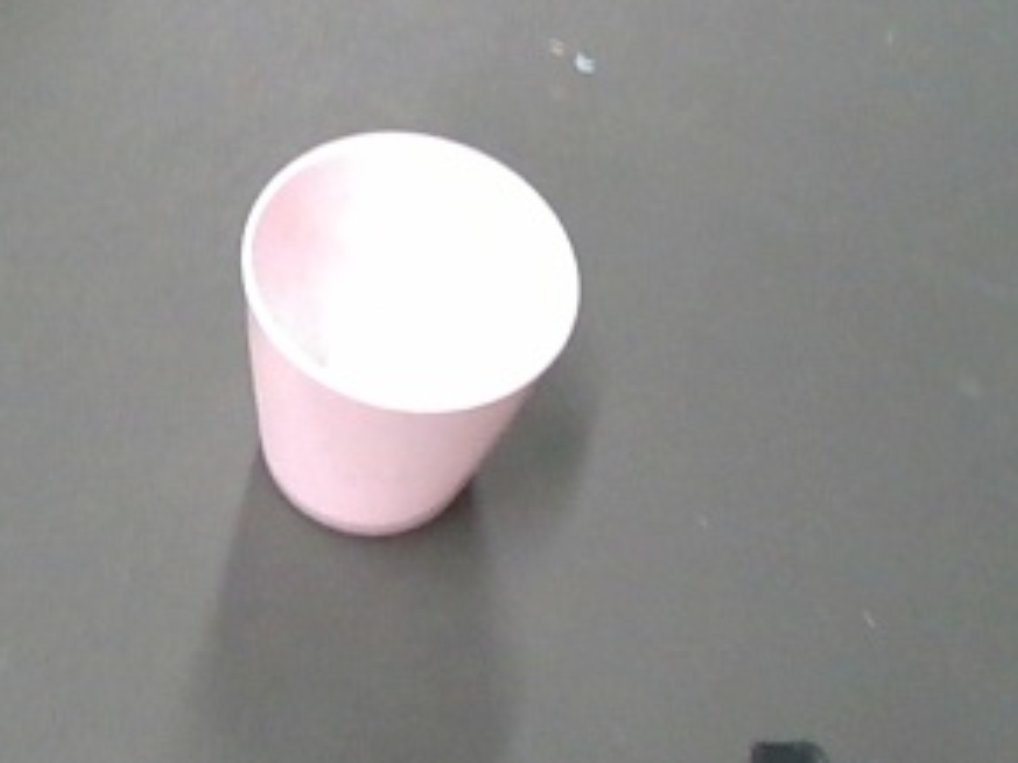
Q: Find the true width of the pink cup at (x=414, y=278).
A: About 72 millimeters.
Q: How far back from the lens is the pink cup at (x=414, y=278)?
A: Around 344 millimeters.
